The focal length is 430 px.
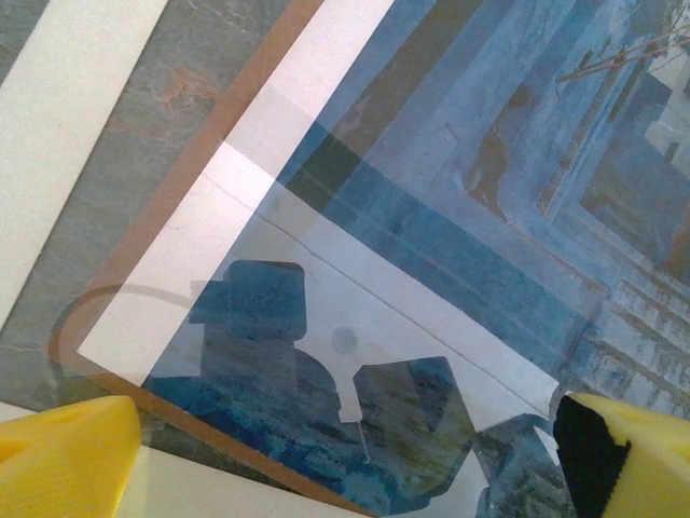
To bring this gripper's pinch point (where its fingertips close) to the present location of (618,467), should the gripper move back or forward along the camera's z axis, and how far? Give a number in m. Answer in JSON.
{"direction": "back", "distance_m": 0.021}

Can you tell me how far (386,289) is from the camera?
0.118 metres

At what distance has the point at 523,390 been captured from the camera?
0.123 metres

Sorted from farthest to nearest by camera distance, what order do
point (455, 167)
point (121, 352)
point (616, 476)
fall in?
1. point (455, 167)
2. point (121, 352)
3. point (616, 476)

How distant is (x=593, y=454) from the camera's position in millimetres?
79

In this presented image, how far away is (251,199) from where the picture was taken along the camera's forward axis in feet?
0.371

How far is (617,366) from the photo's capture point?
0.427 feet

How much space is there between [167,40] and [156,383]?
0.090 metres

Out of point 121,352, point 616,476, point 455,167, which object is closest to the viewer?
point 616,476

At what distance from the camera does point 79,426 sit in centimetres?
7.7

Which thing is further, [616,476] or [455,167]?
[455,167]

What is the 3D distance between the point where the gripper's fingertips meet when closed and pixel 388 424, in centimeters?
2.6

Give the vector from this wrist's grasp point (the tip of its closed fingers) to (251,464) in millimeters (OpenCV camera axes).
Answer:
(-23, 17, 13)

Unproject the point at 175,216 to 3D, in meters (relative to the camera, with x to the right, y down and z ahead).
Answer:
(-0.042, -0.011, 0.109)

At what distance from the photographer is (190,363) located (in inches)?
4.17

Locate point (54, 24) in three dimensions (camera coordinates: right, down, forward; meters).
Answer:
(-0.073, -0.061, 0.108)

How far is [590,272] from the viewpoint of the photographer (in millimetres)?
132

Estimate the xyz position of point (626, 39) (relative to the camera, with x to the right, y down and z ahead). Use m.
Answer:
(0.099, -0.076, 0.145)

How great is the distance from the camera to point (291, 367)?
0.110m

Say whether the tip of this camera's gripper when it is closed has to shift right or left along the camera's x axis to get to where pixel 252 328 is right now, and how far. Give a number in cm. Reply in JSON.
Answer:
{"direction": "left", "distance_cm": 2.4}

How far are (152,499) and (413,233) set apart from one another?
9.5 centimetres

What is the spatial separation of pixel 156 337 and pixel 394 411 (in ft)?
0.212

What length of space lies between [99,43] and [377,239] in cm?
9.0

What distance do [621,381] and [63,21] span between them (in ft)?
0.618

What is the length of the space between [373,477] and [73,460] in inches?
2.78

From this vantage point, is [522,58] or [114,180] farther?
[522,58]
